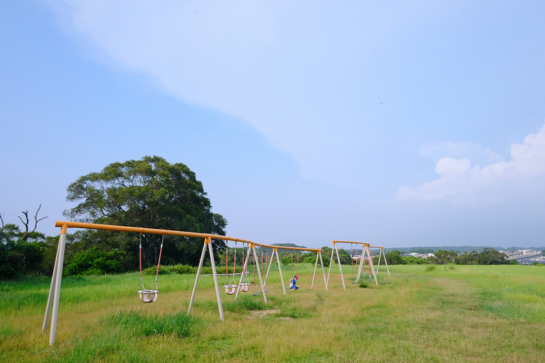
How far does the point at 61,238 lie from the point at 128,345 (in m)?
2.20

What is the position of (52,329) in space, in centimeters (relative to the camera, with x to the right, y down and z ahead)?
(-363, 245, 561)

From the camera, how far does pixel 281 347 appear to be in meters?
5.81

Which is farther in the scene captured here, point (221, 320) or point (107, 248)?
point (107, 248)

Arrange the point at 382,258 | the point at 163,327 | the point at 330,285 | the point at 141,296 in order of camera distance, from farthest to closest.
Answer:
the point at 382,258 > the point at 330,285 > the point at 141,296 > the point at 163,327

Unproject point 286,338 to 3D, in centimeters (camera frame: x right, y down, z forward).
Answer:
(26, 295, 637)

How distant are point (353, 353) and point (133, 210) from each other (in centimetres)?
2807

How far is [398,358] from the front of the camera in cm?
550

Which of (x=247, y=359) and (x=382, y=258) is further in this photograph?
(x=382, y=258)

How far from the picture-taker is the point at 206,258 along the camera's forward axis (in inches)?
1431

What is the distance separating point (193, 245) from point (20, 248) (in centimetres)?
1350

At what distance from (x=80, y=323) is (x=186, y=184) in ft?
89.4

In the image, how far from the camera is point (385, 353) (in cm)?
570

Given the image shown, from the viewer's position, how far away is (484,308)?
35.5ft

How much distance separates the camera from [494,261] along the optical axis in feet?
172

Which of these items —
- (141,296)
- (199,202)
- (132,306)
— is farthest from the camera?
(199,202)

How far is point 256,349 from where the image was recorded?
19.1 feet

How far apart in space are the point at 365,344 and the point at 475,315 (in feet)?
16.9

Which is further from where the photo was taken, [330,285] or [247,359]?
[330,285]

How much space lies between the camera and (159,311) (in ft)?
29.7

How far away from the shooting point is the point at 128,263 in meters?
30.3

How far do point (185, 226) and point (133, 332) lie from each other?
24788mm

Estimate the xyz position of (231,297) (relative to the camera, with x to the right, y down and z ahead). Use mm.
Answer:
(-1503, 4293, 12586)
